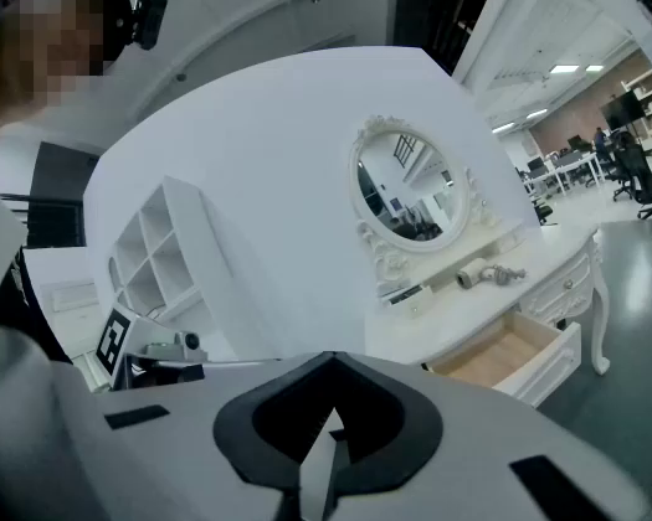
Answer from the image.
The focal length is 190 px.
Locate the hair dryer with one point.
476,274
